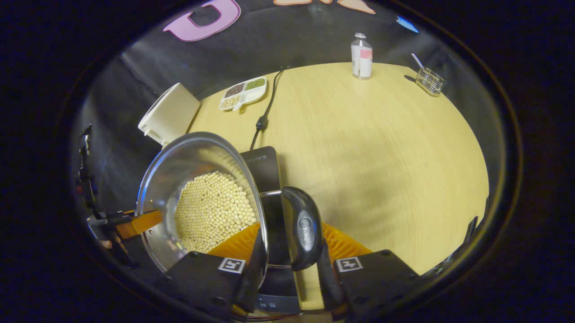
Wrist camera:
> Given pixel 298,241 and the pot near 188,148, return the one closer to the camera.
Pixel 298,241.
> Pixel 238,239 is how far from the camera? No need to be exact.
4in.
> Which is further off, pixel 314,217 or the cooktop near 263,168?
The cooktop near 263,168.
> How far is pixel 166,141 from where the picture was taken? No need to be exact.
13in.
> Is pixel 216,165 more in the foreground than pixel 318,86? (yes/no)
Yes.
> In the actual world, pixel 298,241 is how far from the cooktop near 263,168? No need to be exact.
5in.
